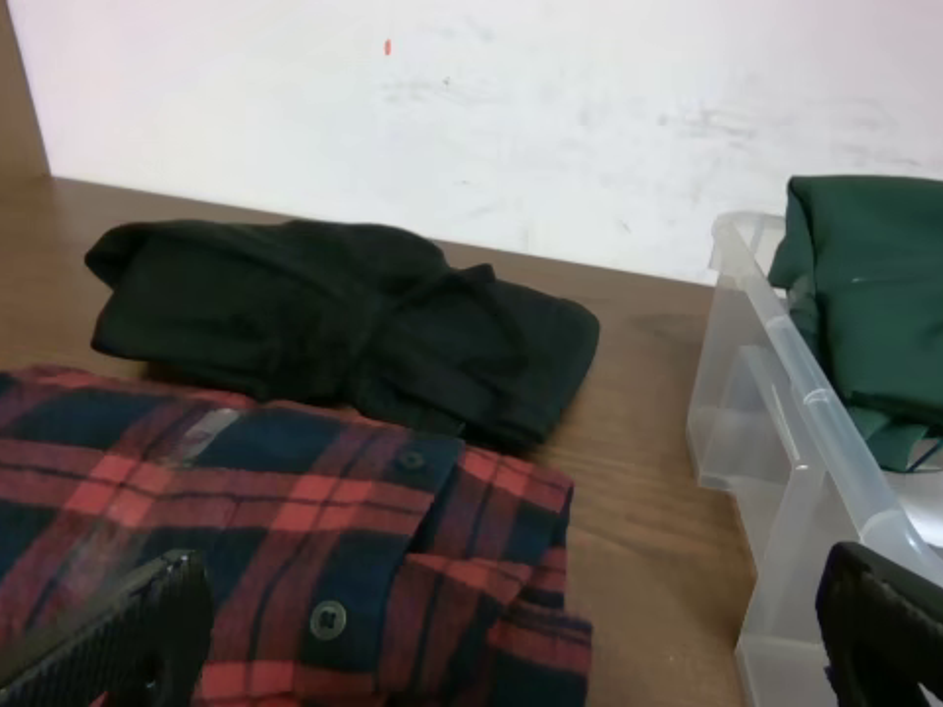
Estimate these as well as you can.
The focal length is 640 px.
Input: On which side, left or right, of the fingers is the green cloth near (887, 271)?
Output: Right, judging by the image.
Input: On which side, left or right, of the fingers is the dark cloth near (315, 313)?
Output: Left, judging by the image.
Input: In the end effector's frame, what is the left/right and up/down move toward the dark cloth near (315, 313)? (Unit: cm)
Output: The in-plane displacement from the gripper axis to the dark cloth near (315, 313) amounts to 10.2 cm to the left and 6.2 cm down.
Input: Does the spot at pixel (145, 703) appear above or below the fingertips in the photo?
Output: The spot at pixel (145, 703) appears below the fingertips in the photo.
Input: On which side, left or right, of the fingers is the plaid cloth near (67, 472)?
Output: Left, judging by the image.
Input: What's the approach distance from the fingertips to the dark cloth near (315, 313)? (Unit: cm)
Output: Estimated 25.4 cm.
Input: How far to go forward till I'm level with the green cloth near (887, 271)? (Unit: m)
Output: I'd say 0.197 m.
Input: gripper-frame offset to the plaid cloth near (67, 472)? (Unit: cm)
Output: It's 16.2 cm to the left, 7.2 cm down and 12.3 cm forward in the gripper's frame.
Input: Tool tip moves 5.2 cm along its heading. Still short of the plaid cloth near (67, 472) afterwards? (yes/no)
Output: yes
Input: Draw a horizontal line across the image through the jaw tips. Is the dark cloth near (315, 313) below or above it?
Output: The dark cloth near (315, 313) appears above the jaw tips in the image.
